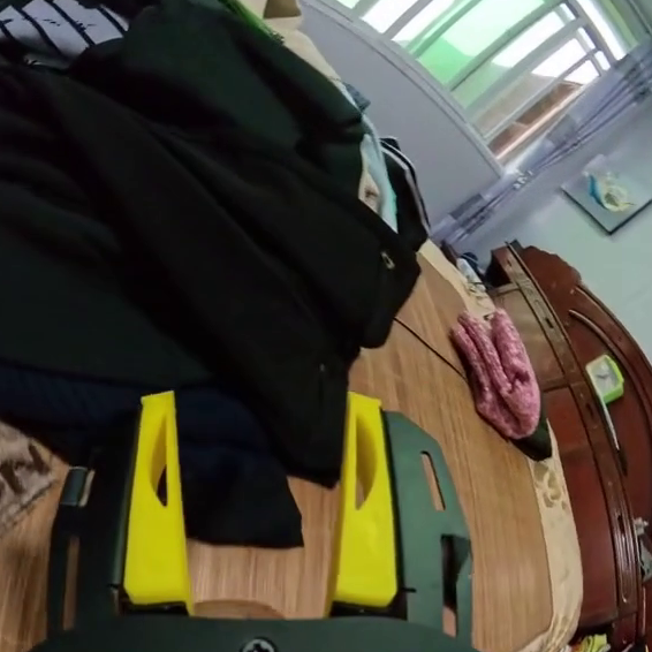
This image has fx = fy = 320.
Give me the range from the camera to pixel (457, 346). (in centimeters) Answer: Roughly 95.9 cm
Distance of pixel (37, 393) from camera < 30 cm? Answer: Yep
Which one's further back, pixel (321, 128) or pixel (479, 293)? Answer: Pixel (479, 293)
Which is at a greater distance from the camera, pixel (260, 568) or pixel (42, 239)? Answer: Pixel (260, 568)
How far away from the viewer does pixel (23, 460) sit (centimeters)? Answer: Roughly 14.1 cm
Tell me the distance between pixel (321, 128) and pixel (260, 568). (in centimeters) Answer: Roughly 39.0 cm
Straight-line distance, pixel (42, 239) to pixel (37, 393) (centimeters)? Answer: Roughly 9.4 cm
